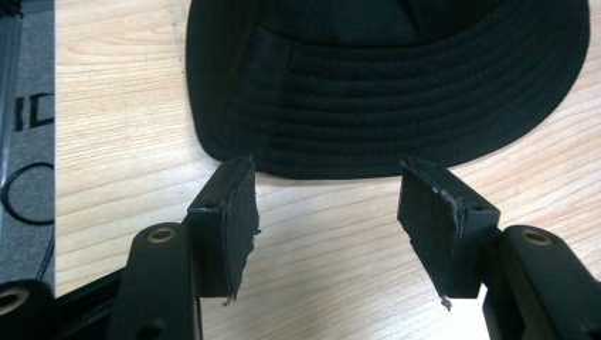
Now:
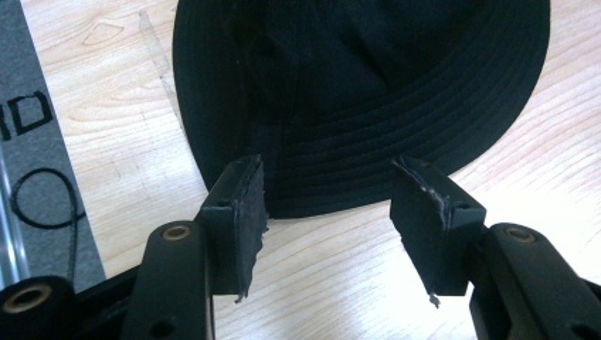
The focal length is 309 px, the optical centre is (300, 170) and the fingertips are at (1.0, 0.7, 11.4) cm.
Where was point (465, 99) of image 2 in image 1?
[500, 76]
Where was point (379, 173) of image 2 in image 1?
[393, 141]
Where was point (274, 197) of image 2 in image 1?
[269, 146]
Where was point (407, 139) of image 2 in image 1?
[430, 106]
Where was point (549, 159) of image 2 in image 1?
[593, 159]
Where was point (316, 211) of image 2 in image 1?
[316, 174]
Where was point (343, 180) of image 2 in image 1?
[352, 141]
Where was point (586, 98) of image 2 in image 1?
out of view
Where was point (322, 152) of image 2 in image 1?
[333, 97]
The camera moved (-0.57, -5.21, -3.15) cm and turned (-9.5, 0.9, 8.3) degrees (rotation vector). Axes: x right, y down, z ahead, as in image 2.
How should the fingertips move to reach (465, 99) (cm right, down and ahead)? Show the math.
In image 1: (500, 76)
Lens distortion: small
Corrected for the turn = (500, 76) rotated by (9.5, -0.9, -8.3) degrees = (488, -12)
Shift in y = -12 − 99 = -111 px
Pixels from centre = -12 − 170 = -182 px
Depth = (focal length × move down − pixels from centre × move ahead) / shift = (309 × (-5.21) − (-182) × (-3.15)) / (-111) = (-1609.89 − 573.3) / (-111) = -2183.19 / (-111) = 19.7 cm
Right of the camera = (x − centre x) × depth / focal length = (465 − 300) × 19.7 / 309 = 10.5 cm
Down from the camera = (y − centre y) × depth / focal length = (99 − 170) × 19.7 / 309 = -4.5 cm
Offset = (right, down, depth) − fingertips = (10.5, -4.5, 19.7) − (1.0, 0.7, 11.4) = (9.5, -5.2, 8.3) cm
Is that point where the fingertips would close? no
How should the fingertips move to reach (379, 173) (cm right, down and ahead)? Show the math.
In image 1: (393, 141)
Lens distortion: small
Corrected for the turn = (393, 141) rotated by (9.5, -0.9, -8.3) degrees = (382, 75)
Shift in y = 75 − 173 = -98 px
Pixels from centre = 75 − 170 = -95 px
Depth = (focal length × move down − pixels from centre × move ahead) / shift = (309 × (-5.21) − (-95) × (-3.15)) / (-98) = (-1609.89 − 299.25) / (-98) = -1909.14 / (-98) = 19.5 cm
Right of the camera = (x − centre x) × depth / focal length = (379 − 300) × 19.5 / 309 = 5.0 cm
Down from the camera = (y − centre y) × depth / focal length = (173 − 170) × 19.5 / 309 = 0.2 cm
Offset = (right, down, depth) − fingertips = (5.0, 0.2, 19.5) − (1.0, 0.7, 11.4) = (4.0, -0.5, 8.1) cm
Is that point where the fingertips would close? no
